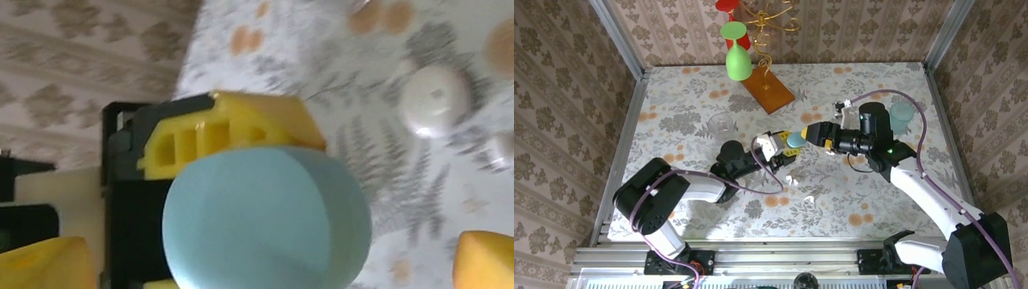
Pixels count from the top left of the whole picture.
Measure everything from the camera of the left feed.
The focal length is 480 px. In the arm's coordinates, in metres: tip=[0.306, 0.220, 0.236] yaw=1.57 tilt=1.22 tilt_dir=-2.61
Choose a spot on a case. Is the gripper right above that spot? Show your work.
Case: at (267, 228)
Spot straight below the gripper: (339, 262)
Error right in the image ≈ -0.013 m
Error up in the image ≈ 0.008 m
Image right, in the arm's axes = (cos(yaw), sin(yaw)) = (cos(1.57), sin(1.57)) = (0.001, 1.000)
Image up, in the arm's axes = (-sin(yaw), cos(yaw)) = (-1.000, 0.001)
Move = error right · image right + error up · image up = -0.013 · (0.001, 1.000) + 0.008 · (-1.000, 0.001) = (-0.008, -0.013) m
New position = tip + move = (0.306, 0.220) + (-0.008, -0.013) = (0.298, 0.207) m
Distance to move = √((-0.008)² + (-0.013)²) = 0.015 m
Lined up (within 0.02 m)? 0.015 < 0.02, so yes
